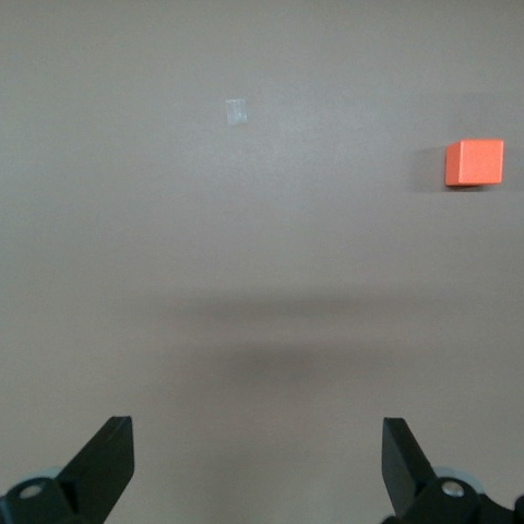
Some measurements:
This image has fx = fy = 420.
| fingertips to the block @ 473,158 along approach axis | 12.9 inches |
| the block @ 473,158 lateral position vs fingertips | right 8.7 inches |
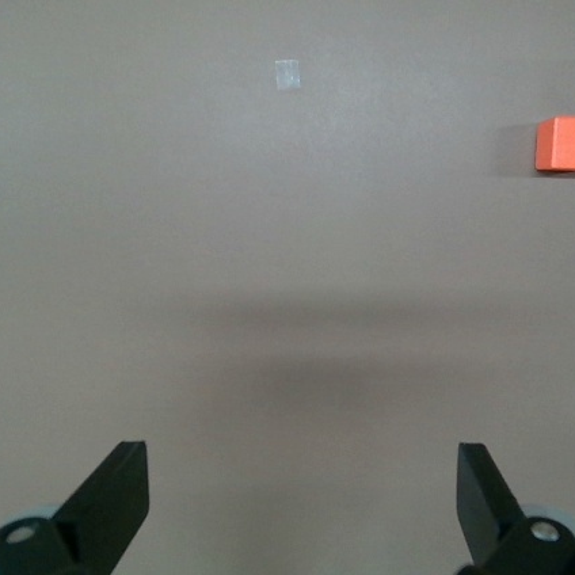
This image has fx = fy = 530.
| fingertips to the block @ 570,141 along approach axis | 13.6 inches |
| the block @ 570,141 lateral position vs fingertips | right 9.1 inches |
